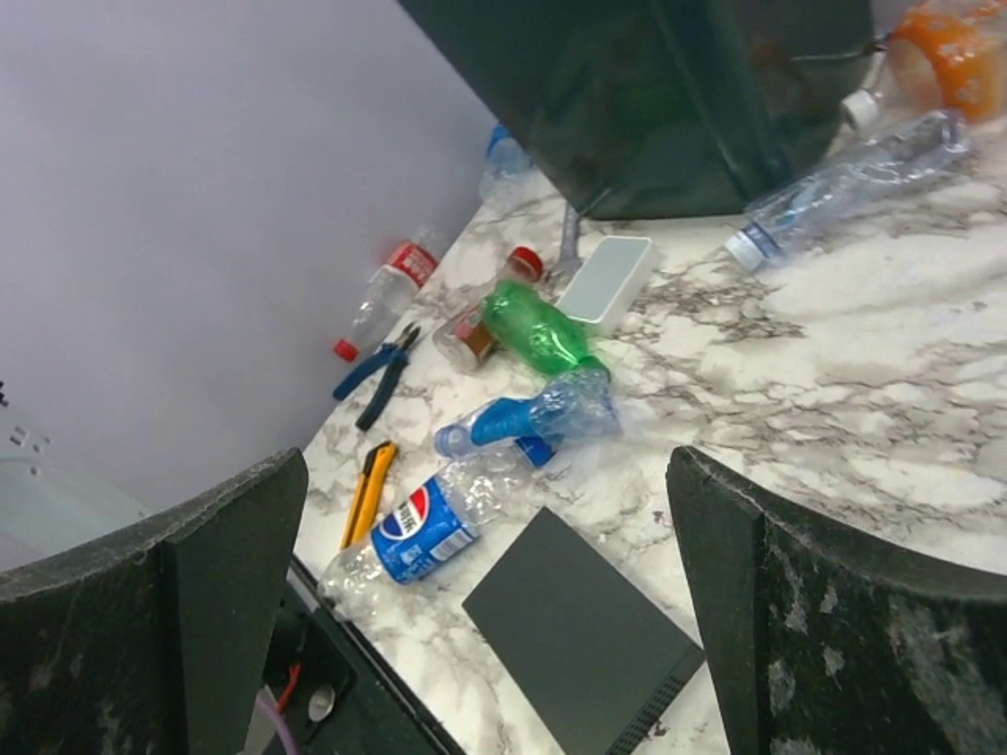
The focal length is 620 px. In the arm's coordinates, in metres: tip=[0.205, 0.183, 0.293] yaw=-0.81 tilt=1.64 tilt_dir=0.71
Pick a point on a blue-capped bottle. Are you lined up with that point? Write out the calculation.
Blue-capped bottle: at (446, 515)
Spot straight below the gripper: (816, 736)
Gap right in the picture ≈ -0.222 m
Gap up in the picture ≈ 0.193 m
Picture right, in the arm's axes = (cos(yaw), sin(yaw)) = (cos(-0.81), sin(-0.81)) = (0.689, -0.724)
Picture up, in the arm's axes = (-sin(yaw), cos(yaw)) = (0.724, 0.689)
Move = gap right · picture right + gap up · picture up = -0.222 · (0.689, -0.724) + 0.193 · (0.724, 0.689) = (-0.013, 0.294) m
Target = tip + move = (0.205, 0.183) + (-0.013, 0.294) = (0.192, 0.477) m
Length of the move = √((-0.013)² + 0.294²) = 0.294 m
Lined up (within 0.02 m)? 0.294 ≥ 0.02, so no
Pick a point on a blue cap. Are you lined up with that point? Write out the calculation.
Blue cap: at (532, 447)
Spot straight below the gripper: (816, 736)
Gap right in the picture ≈ -0.144 m
Gap up in the picture ≈ 0.238 m
Picture right, in the arm's axes = (cos(yaw), sin(yaw)) = (cos(-0.81), sin(-0.81)) = (0.689, -0.724)
Picture up, in the arm's axes = (-sin(yaw), cos(yaw)) = (0.724, 0.689)
Move = gap right · picture right + gap up · picture up = -0.144 · (0.689, -0.724) + 0.238 · (0.724, 0.689) = (0.073, 0.268) m
Target = tip + move = (0.205, 0.183) + (0.073, 0.268) = (0.278, 0.451) m
Length of the move = √(0.073² + 0.268²) = 0.278 m
Lined up (within 0.02 m)? 0.278 ≥ 0.02, so no
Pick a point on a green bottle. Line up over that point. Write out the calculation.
Green bottle: at (529, 326)
Spot straight below the gripper: (816, 736)
Gap right in the picture ≈ -0.120 m
Gap up in the picture ≈ 0.346 m
Picture right, in the arm's axes = (cos(yaw), sin(yaw)) = (cos(-0.81), sin(-0.81)) = (0.689, -0.724)
Picture up, in the arm's axes = (-sin(yaw), cos(yaw)) = (0.724, 0.689)
Move = gap right · picture right + gap up · picture up = -0.120 · (0.689, -0.724) + 0.346 · (0.724, 0.689) = (0.168, 0.325) m
Target = tip + move = (0.205, 0.183) + (0.168, 0.325) = (0.373, 0.508) m
Length of the move = √(0.168² + 0.325²) = 0.366 m
Lined up already (within 0.02 m)? 0.366 ≥ 0.02, so no
